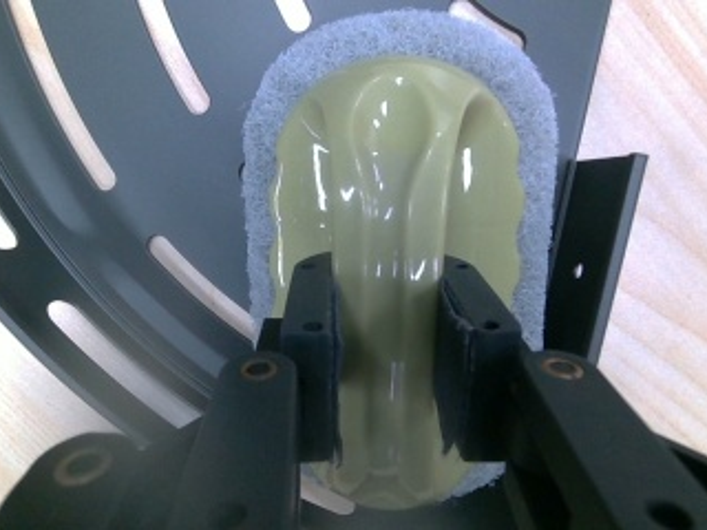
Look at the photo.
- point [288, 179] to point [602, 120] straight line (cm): 10.6
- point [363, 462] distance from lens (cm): 9.6
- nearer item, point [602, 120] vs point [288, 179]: point [288, 179]
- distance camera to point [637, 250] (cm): 15.9
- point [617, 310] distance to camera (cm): 16.2
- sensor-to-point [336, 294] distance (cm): 9.2
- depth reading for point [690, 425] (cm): 17.0
